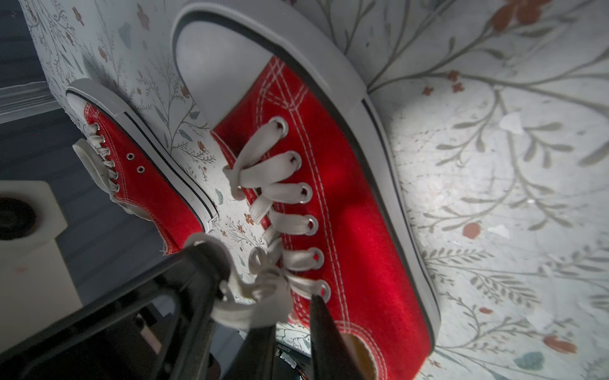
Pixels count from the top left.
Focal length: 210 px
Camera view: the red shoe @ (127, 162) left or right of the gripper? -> left
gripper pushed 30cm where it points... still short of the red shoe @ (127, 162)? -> nope
